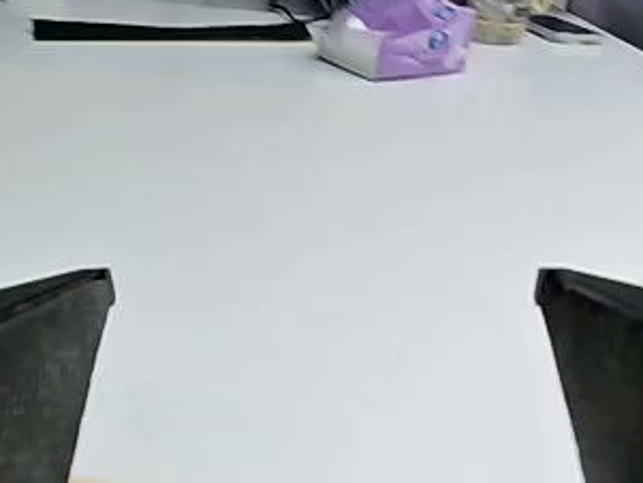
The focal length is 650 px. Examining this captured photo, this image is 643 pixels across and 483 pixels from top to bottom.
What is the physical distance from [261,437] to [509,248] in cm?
17.8

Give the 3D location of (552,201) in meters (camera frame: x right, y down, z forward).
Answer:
(0.140, -0.024, 0.388)

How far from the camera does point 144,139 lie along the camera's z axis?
16.88 inches

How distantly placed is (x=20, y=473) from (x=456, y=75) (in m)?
0.605

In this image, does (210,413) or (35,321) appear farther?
(210,413)

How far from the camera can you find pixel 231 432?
8.51 inches

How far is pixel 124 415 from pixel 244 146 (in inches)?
9.57

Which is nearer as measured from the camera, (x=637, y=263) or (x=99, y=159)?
(x=637, y=263)

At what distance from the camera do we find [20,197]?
1.137 feet

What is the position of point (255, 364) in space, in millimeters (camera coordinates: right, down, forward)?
(-25, 46, 245)

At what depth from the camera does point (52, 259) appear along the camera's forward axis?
0.300 meters

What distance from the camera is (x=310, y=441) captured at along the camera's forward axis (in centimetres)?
21.4

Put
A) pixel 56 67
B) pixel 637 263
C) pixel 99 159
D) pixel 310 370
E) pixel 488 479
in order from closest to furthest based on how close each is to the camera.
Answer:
pixel 488 479 < pixel 310 370 < pixel 637 263 < pixel 99 159 < pixel 56 67

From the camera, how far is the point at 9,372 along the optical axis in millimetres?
74

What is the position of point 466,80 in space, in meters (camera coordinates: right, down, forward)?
(0.139, -0.154, 0.614)

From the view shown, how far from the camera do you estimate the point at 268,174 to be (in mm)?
395

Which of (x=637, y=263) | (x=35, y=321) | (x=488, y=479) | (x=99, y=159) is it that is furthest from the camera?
(x=99, y=159)

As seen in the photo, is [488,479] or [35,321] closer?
[35,321]

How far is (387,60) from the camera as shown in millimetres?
580

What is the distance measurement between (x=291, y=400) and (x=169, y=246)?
0.119m

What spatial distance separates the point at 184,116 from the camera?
471 mm

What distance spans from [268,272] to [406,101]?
290 mm

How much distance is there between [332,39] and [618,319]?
0.575 metres
